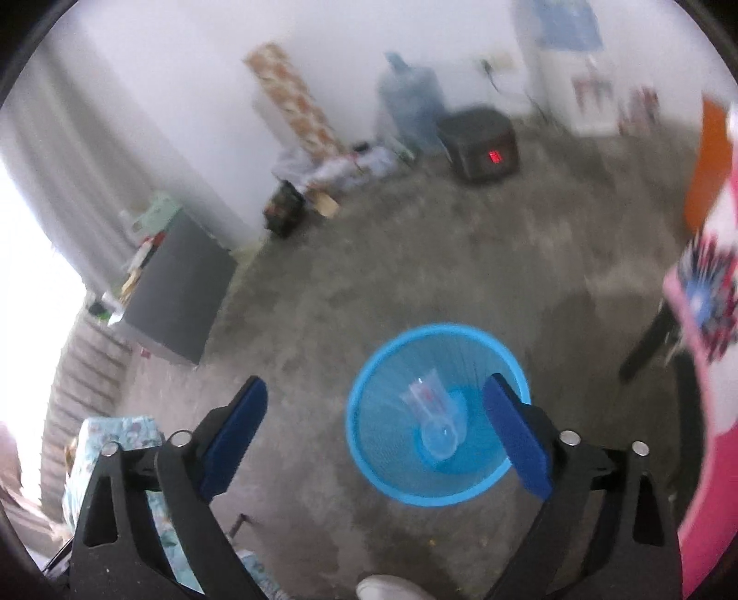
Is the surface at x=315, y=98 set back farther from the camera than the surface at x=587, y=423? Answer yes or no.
yes
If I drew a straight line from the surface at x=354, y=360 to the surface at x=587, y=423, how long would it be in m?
approximately 0.562 meters
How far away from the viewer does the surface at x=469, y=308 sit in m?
approximately 0.646 meters
